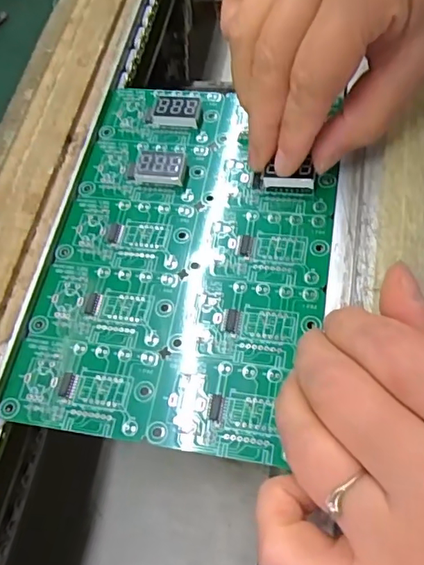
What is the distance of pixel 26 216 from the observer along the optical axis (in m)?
0.236

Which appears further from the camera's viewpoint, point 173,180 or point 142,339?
point 173,180

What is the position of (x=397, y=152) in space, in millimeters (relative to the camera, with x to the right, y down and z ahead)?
(84, -59, 224)

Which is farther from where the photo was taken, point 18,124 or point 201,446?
point 18,124

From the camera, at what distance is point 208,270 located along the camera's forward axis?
0.221 m

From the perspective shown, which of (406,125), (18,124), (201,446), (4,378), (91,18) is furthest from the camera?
(91,18)

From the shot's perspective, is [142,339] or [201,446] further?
[142,339]

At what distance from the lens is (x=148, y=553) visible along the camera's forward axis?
0.916 feet

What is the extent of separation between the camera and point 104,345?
212 mm

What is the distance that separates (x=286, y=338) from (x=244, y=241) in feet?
0.163

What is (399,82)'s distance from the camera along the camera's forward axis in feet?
0.642

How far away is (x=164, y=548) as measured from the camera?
0.914ft

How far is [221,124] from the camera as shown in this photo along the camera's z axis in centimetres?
26.1

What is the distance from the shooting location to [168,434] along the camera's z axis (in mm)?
191

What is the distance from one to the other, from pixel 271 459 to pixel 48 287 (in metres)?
0.124

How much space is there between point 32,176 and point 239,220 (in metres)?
0.104

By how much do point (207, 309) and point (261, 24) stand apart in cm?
11.7

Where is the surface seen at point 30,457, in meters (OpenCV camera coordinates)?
(-0.083, 0.080, 0.232)

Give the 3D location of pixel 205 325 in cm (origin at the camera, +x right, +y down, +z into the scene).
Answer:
(-0.3, 1.8, 21.0)

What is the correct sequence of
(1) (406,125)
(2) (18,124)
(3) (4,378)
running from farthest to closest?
1. (2) (18,124)
2. (1) (406,125)
3. (3) (4,378)

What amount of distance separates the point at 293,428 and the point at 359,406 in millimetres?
22

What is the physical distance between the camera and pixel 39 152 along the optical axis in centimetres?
25.4
